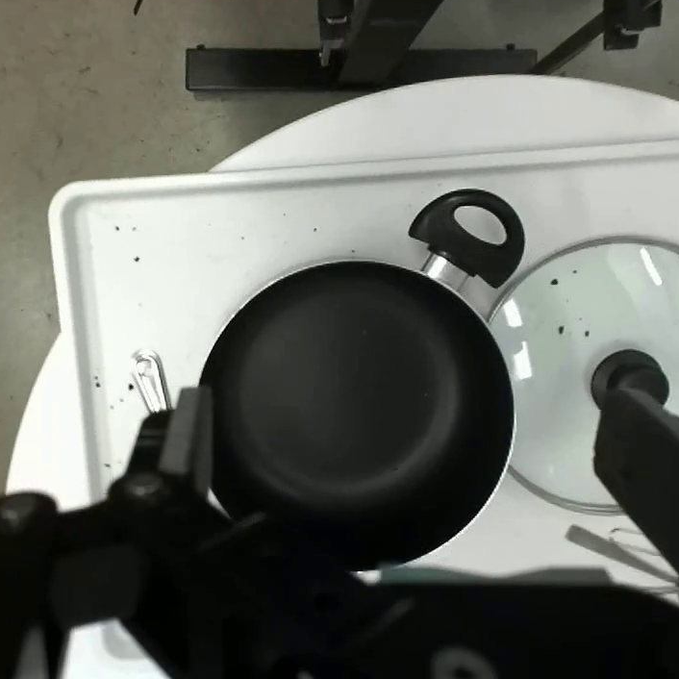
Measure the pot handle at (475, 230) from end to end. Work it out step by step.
Actual size ≈ 8.1 cm
Edges: (430, 203), (522, 258)
Size in the image = √((522 - 430)² + (258 - 203)²) = 107 px
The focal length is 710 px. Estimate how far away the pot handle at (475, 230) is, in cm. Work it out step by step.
Distance = focal length × actual size / size in the image = 710 × 8.1 / 107 = 53.7 cm
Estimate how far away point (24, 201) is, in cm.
144.3
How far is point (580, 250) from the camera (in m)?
0.618
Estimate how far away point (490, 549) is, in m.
0.663
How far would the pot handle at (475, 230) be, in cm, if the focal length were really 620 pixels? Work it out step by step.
Distance = focal length × actual size / size in the image = 620 × 8.1 / 107 = 46.9 cm
